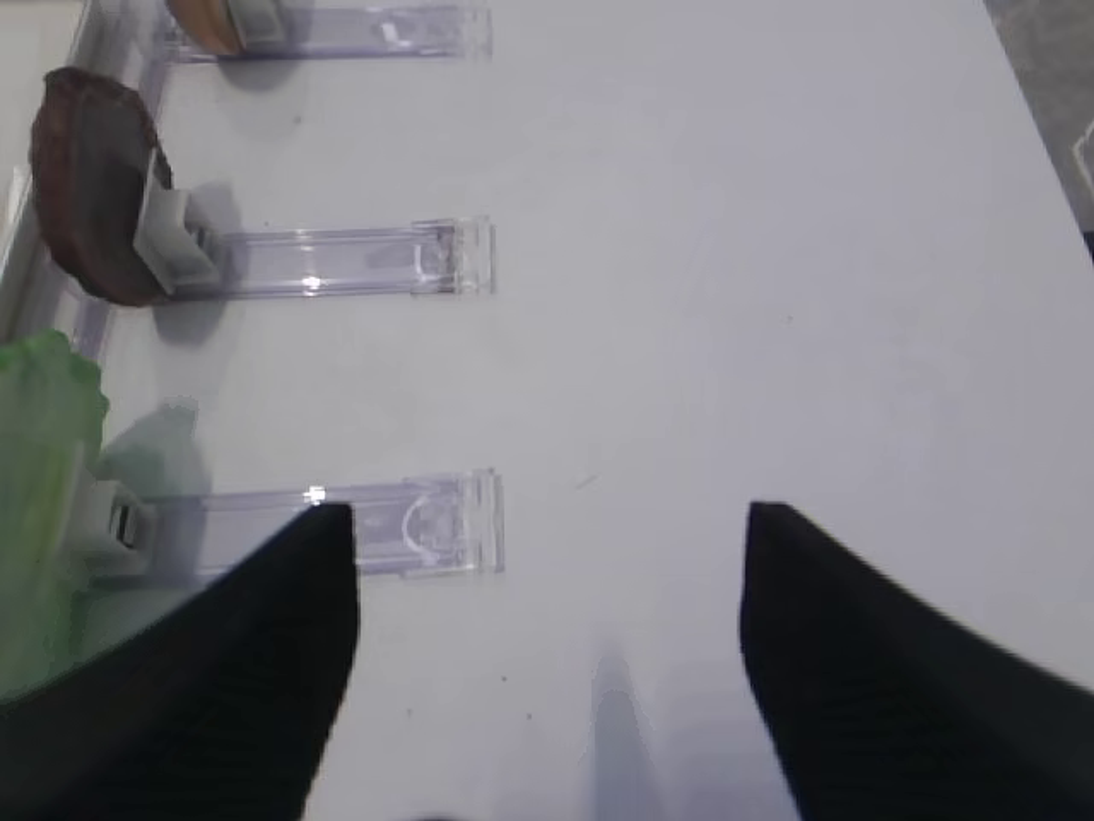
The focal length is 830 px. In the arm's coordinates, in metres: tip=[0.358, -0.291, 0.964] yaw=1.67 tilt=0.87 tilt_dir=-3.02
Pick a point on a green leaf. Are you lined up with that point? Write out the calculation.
Green leaf: pixel (43, 496)
Going straight down, the gripper lands at: (554, 714)
Gap right in the picture ≈ -0.158 m
Gap up in the picture ≈ 0.056 m
Picture right, in the arm's axes = (cos(yaw), sin(yaw)) = (cos(1.67), sin(1.67)) = (-0.099, 0.995)
Picture up, in the arm's axes = (-sin(yaw), cos(yaw)) = (-0.995, -0.099)
Move = gap right × picture right + gap up × picture up = -0.158 × (-0.099, 0.995) + 0.056 × (-0.995, -0.099) = (-0.040, -0.163) m
Target = tip + move = (0.358, -0.291) + (-0.040, -0.163) = (0.318, -0.454) m
Length of the move = √((-0.040)² + (-0.163)²) = 0.168 m
Lined up (within 0.02 m)? 0.168 ≥ 0.02, so no
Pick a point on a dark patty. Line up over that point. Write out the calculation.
Dark patty: pixel (94, 189)
Going straight down, the gripper lands at: (554, 714)
Gap right in the picture ≈ -0.165 m
Gap up in the picture ≈ 0.167 m
Picture right, in the arm's axes = (cos(yaw), sin(yaw)) = (cos(1.67), sin(1.67)) = (-0.099, 0.995)
Picture up, in the arm's axes = (-sin(yaw), cos(yaw)) = (-0.995, -0.099)
Move = gap right × picture right + gap up × picture up = -0.165 × (-0.099, 0.995) + 0.167 × (-0.995, -0.099) = (-0.150, -0.181) m
Target = tip + move = (0.358, -0.291) + (-0.150, -0.181) = (0.208, -0.472) m
Length of the move = √((-0.150)² + (-0.181)²) = 0.235 m
Lined up to begin with (within 0.02 m)? 0.235 ≥ 0.02, so no
